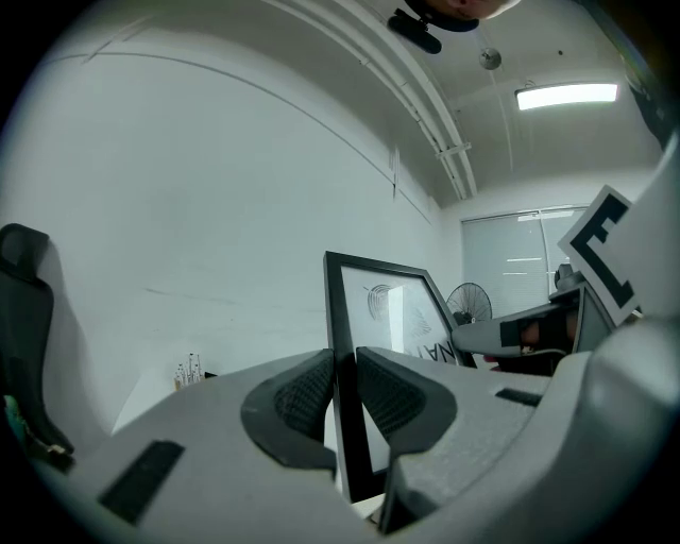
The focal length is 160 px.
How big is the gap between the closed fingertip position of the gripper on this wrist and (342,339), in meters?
0.01

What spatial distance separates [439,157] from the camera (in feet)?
4.45

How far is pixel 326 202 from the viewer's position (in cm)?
81.7

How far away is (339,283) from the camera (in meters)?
0.15

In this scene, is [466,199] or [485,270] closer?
[485,270]

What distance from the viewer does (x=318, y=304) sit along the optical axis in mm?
772

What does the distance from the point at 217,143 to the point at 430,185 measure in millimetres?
2432

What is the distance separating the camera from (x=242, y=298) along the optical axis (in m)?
0.56

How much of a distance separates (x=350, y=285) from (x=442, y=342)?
0.12 m

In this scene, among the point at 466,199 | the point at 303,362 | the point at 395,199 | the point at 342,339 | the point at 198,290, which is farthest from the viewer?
the point at 466,199

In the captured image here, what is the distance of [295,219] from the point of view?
70.6 centimetres

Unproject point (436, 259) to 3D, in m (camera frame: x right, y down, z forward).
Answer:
(1.196, -0.113, 1.845)

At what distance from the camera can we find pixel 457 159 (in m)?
1.39

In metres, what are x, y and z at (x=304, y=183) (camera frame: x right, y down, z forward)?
(-0.181, -0.424, 0.731)

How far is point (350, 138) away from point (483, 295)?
197.3cm

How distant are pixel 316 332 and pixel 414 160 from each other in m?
2.17

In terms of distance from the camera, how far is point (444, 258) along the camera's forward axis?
198.8 cm

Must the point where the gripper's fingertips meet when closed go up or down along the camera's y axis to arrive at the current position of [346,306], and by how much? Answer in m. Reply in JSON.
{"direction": "up", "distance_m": 0.020}

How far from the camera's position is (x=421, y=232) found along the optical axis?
156.9 centimetres

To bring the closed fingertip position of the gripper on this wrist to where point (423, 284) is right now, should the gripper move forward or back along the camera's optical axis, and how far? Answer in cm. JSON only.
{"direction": "forward", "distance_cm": 7.7}

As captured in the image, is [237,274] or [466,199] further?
[466,199]

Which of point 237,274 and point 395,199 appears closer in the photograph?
point 237,274

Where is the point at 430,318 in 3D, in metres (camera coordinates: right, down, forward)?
(0.097, 0.053, 0.156)

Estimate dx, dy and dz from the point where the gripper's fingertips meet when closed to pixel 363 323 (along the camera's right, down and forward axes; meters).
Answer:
(0.012, -0.005, 0.026)

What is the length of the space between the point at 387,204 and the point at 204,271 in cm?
121.9

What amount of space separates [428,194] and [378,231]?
136.6 cm

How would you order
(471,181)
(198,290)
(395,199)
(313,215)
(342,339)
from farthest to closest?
(471,181)
(395,199)
(313,215)
(198,290)
(342,339)
